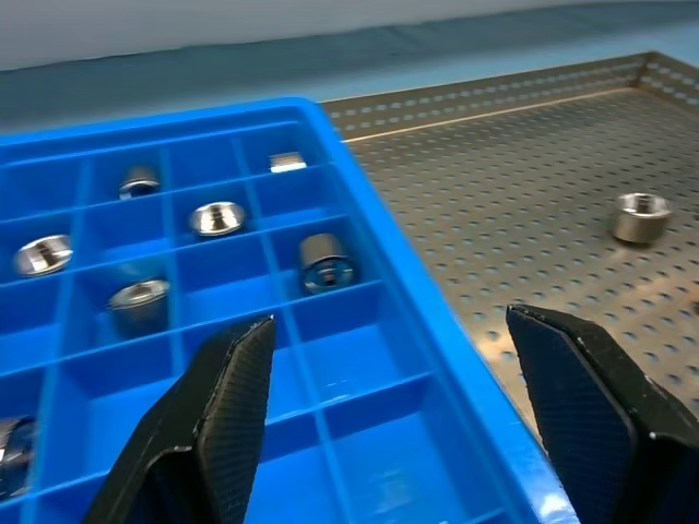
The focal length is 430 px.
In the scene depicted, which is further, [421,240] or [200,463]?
[421,240]

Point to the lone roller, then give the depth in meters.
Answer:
(639, 216), 0.302 meters

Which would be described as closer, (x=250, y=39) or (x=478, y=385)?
(x=478, y=385)

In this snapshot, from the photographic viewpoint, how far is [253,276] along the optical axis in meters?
0.258

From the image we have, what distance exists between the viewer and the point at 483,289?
274 mm

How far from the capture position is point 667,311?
264 millimetres

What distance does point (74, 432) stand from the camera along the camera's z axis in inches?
7.17

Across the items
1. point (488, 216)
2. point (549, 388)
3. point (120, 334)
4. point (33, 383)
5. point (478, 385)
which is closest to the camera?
point (549, 388)

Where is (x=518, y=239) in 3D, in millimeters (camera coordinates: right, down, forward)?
(119, -18, 306)

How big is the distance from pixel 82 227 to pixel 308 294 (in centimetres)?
14.0

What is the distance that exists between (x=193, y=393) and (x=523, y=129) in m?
0.425

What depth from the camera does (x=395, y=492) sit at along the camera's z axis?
0.585ft

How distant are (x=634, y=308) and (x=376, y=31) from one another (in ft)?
1.582

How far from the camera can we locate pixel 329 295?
215 millimetres

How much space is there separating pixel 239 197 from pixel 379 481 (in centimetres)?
18.5

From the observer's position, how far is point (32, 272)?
0.235 meters

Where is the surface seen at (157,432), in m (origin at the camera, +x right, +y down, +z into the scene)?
(-0.029, 0.025, 0.063)

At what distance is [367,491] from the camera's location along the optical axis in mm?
179
